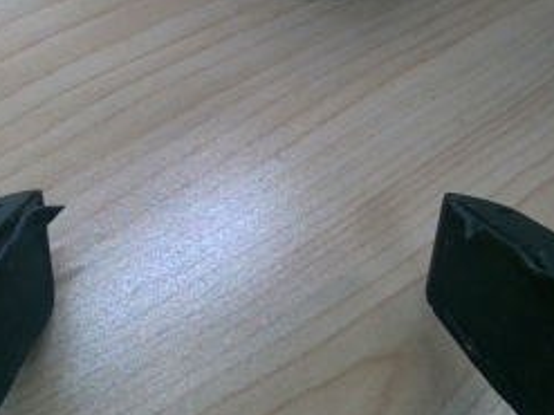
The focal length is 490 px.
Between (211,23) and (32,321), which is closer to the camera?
(32,321)

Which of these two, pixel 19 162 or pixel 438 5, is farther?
pixel 438 5

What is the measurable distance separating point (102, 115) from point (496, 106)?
0.114 metres

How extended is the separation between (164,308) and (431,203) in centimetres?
7.4

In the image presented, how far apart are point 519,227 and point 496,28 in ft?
0.365

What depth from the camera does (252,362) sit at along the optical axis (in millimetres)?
101

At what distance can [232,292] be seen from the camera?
4.24 inches

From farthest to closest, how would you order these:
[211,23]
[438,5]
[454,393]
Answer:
[438,5]
[211,23]
[454,393]

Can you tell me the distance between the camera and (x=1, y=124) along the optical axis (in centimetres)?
11.4

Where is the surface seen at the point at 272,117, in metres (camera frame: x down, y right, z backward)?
(-0.024, -0.002, -0.134)

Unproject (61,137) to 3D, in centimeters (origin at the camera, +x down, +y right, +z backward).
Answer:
(-1.7, -5.4, -11.6)

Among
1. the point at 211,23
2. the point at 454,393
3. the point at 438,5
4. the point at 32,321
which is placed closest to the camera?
the point at 32,321

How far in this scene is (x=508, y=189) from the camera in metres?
0.140

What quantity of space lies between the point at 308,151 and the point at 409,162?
0.028 m

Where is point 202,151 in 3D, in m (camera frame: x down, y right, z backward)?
(-0.014, -0.019, -0.124)

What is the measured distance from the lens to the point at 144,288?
0.103m

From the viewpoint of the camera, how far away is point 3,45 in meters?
0.125

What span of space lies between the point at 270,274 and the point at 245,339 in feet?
0.054

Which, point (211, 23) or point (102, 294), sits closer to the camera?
point (102, 294)

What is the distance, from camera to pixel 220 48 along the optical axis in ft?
0.465

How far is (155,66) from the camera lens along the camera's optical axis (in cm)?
13.4

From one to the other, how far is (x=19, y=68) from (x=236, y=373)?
97 mm

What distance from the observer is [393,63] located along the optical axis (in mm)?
154
